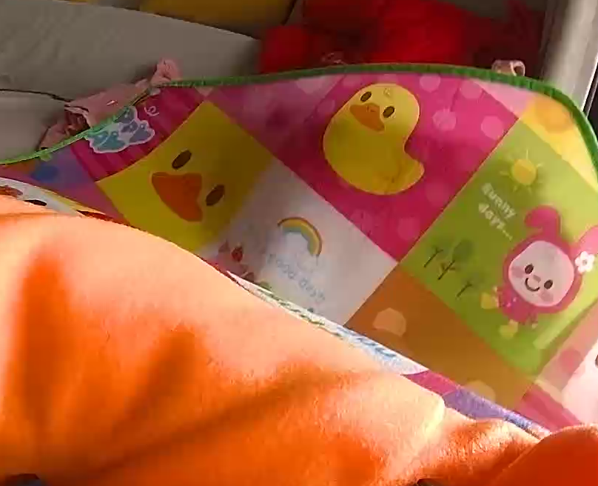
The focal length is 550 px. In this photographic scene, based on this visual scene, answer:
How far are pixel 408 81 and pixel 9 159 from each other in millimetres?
537

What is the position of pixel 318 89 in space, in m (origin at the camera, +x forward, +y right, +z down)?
(0.613, 0.025, -0.176)

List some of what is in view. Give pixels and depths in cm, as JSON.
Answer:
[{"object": "orange fleece garment", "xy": [86, 326], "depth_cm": 11.7}, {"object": "cartoon play mat", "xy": [441, 207], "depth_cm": 52.7}]

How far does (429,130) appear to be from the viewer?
531mm

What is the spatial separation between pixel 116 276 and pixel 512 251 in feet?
1.54

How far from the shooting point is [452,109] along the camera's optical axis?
1.724 ft

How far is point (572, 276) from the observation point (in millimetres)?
515

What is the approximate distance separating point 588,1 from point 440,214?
61.3 cm

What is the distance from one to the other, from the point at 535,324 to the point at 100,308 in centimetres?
50.7

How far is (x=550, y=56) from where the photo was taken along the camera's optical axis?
0.85m

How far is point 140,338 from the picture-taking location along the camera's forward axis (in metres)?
0.12

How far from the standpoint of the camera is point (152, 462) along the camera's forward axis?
0.348ft

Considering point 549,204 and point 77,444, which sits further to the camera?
point 549,204

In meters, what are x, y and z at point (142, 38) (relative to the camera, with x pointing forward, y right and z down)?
(1.235, -0.356, -0.506)

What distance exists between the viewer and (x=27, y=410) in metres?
0.11

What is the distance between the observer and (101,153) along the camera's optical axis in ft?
2.41

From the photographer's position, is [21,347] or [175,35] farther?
[175,35]

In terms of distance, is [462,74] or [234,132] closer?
[462,74]
